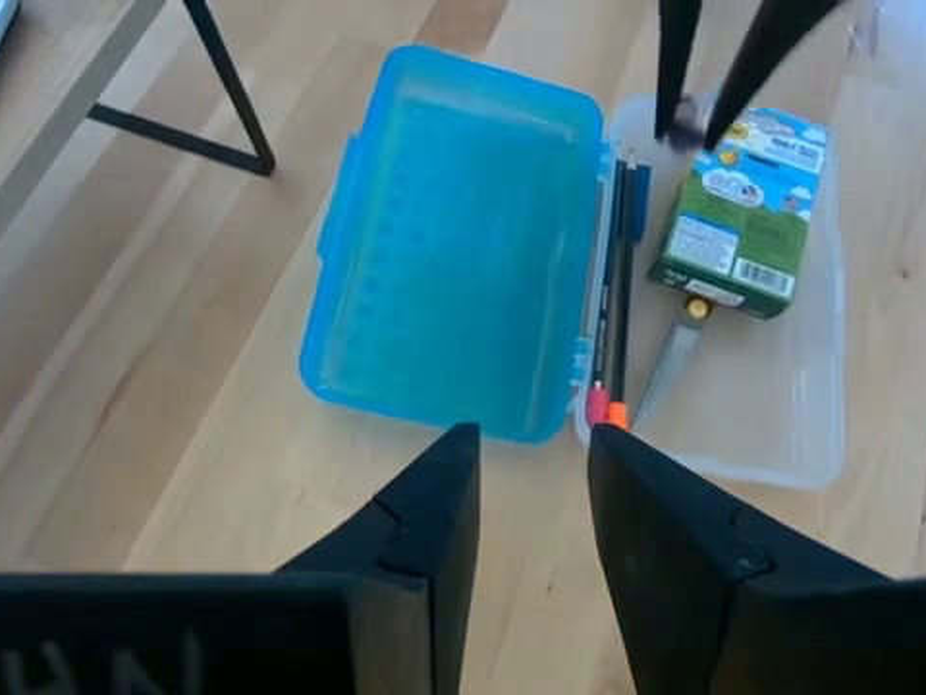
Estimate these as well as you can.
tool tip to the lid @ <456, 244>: 0.266 m
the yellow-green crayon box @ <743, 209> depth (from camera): 0.340 m
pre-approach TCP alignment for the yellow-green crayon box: 0.135 m to the right; 0.013 m up
